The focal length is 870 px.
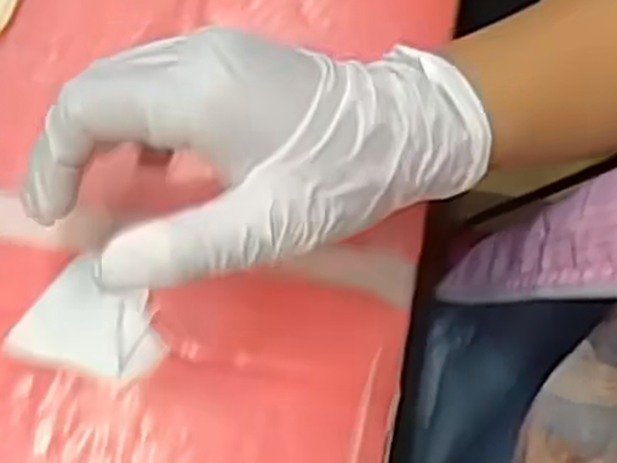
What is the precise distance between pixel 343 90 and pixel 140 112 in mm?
66

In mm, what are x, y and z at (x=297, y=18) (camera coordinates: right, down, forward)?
(-6, -96, 402)

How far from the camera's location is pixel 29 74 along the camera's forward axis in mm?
372

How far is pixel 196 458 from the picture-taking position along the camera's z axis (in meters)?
0.310

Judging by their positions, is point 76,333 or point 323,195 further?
point 76,333

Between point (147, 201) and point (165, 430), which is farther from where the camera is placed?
point (147, 201)

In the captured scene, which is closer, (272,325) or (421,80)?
(421,80)

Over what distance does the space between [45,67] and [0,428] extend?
0.525 feet

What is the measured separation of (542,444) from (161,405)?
0.436 ft

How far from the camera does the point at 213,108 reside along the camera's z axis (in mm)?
262

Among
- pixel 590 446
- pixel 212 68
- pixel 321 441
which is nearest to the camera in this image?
pixel 212 68

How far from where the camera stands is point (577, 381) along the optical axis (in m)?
0.318

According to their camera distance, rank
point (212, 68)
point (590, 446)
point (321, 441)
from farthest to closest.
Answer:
point (321, 441), point (590, 446), point (212, 68)

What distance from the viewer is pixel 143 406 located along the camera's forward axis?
31.3 centimetres

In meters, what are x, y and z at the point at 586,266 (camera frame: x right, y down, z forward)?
(0.092, 0.012, 0.307)

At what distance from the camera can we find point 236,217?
25.6 cm

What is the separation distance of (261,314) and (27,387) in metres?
0.092

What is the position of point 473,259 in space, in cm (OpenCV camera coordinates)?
(8.2, 1.5, 45.4)

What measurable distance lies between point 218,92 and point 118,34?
0.145 metres

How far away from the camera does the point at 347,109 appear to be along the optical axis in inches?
10.85

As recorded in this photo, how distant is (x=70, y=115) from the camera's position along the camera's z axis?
254mm

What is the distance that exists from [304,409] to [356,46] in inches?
6.78

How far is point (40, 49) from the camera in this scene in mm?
377
